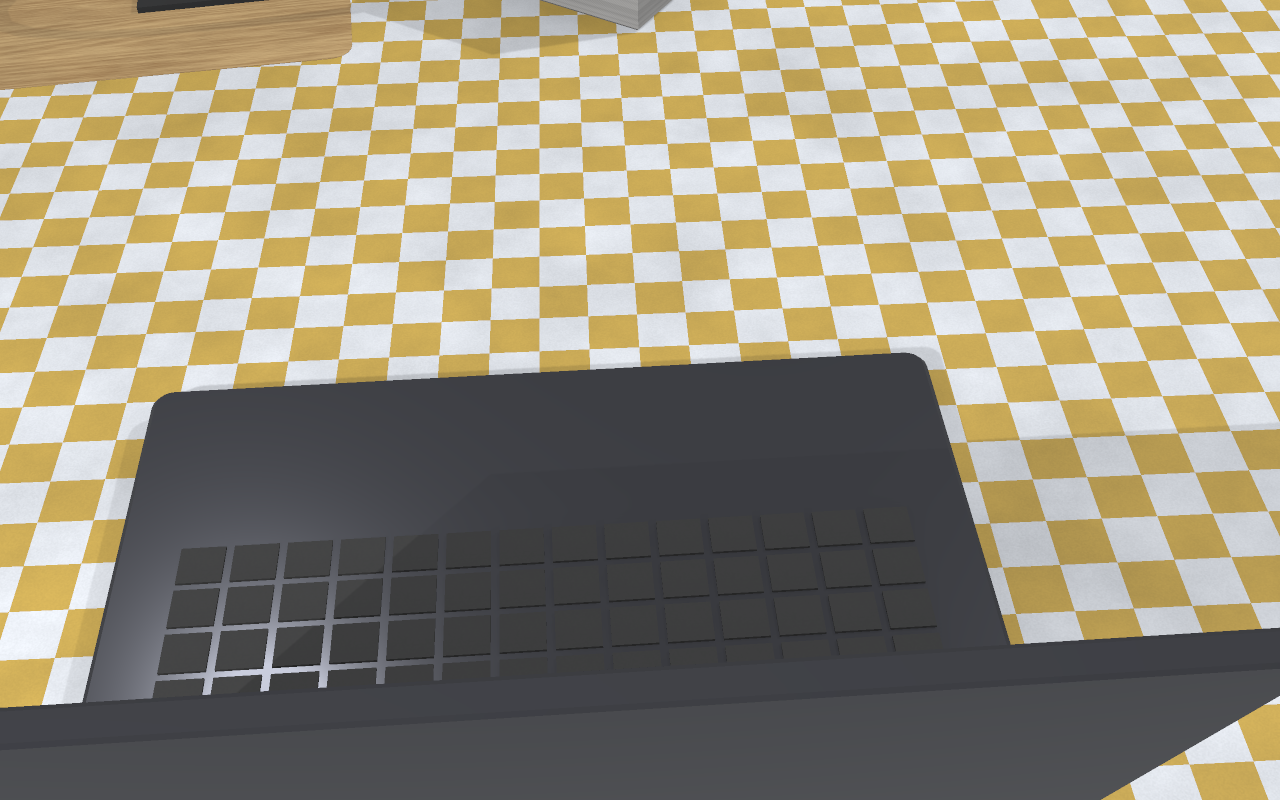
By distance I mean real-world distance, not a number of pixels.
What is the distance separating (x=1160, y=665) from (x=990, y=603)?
0.23m

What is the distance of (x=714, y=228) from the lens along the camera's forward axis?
2.242 feet

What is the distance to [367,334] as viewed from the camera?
2.080 ft

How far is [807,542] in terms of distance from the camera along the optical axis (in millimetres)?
532

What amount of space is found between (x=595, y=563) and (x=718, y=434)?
0.257 ft

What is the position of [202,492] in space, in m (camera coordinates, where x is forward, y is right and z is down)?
(0.554, -0.163, 0.035)

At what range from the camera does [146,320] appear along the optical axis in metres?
0.64

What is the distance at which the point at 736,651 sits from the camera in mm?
499

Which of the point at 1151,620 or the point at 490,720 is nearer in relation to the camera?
the point at 490,720

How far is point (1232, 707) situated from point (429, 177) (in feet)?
1.61

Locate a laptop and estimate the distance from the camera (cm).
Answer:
(592,578), 52.2 cm

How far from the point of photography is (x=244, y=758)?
0.29 metres

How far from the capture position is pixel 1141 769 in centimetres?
37.9

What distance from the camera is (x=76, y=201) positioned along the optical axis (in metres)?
0.70

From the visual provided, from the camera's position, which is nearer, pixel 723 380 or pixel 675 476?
pixel 675 476

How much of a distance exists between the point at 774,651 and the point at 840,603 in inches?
1.21

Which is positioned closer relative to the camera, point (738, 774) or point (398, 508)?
point (738, 774)

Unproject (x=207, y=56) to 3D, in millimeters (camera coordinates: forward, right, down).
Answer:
(793, -231, -184)
